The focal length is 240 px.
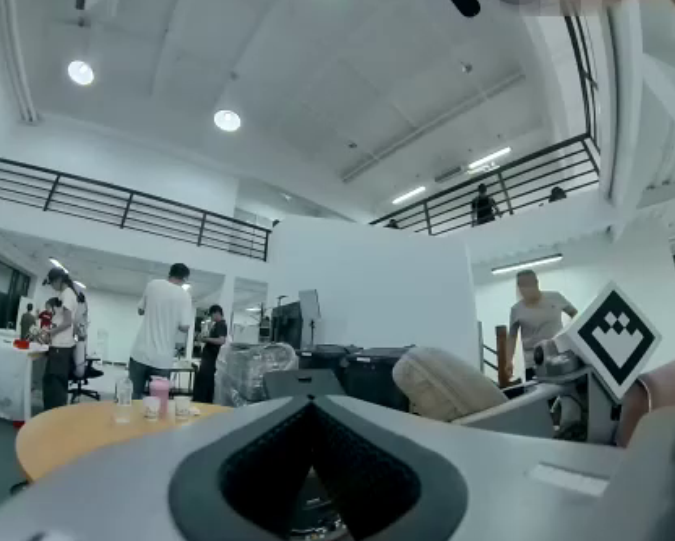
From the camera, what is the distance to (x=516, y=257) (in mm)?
4106

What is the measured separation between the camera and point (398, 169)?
23.081 feet

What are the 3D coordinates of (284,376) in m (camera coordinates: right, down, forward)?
(-0.300, 0.616, 1.329)

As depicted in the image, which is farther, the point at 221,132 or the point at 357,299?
the point at 221,132

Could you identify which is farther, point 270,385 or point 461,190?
point 461,190

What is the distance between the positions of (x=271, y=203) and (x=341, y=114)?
10.233 ft

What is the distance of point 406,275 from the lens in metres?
2.644

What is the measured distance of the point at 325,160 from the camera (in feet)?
21.952

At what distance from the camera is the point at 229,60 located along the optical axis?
360.4 centimetres

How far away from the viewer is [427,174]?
721.1cm

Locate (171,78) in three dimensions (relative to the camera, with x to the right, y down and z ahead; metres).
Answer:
(-3.296, -4.012, 3.629)

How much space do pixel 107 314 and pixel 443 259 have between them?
775.3 cm

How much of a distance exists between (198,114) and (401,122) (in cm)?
480.2

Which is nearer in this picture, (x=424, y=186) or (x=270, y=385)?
(x=270, y=385)

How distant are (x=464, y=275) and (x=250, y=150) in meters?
5.560

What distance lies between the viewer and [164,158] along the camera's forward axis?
4275mm

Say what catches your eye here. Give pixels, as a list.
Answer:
- white shirt [167,328]

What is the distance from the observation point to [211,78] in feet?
12.734
